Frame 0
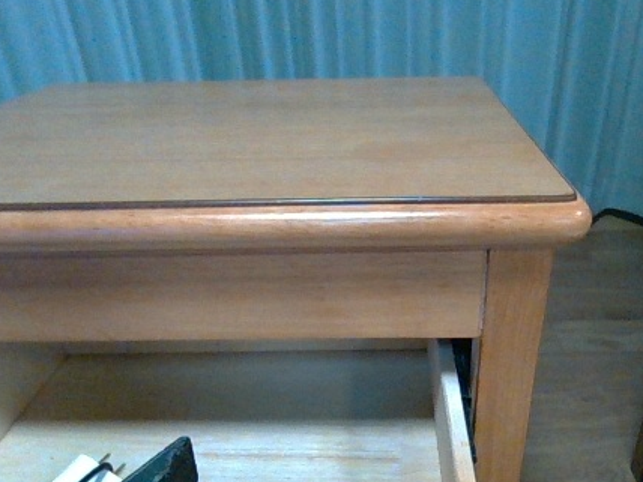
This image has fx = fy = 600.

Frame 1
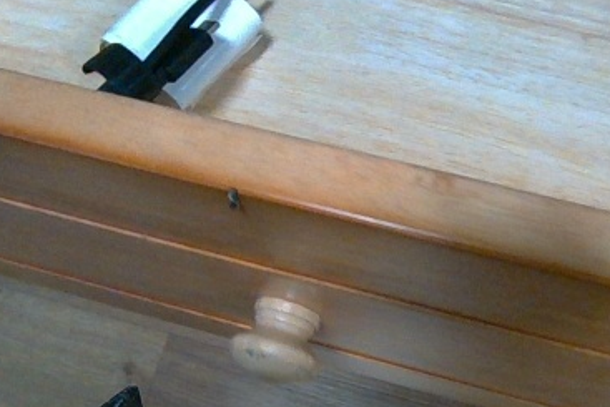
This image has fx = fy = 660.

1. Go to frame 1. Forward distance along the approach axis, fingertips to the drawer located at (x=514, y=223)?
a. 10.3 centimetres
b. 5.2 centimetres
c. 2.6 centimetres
c.
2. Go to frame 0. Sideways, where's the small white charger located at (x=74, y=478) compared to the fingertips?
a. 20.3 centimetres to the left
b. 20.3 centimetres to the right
a.
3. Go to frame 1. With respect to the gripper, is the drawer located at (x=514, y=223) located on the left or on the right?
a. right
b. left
a.
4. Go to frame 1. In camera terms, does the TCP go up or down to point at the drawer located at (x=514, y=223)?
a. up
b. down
a.
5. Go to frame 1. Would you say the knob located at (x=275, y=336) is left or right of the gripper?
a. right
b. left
b.
